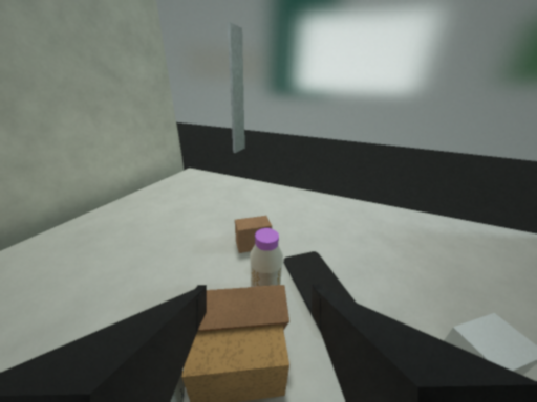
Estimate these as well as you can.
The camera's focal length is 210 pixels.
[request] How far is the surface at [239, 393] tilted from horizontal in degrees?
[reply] 90 degrees
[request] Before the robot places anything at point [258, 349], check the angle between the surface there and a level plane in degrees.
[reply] 0 degrees
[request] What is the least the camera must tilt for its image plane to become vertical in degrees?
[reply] 28 degrees
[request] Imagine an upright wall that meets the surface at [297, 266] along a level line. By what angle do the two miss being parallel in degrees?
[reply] 90 degrees
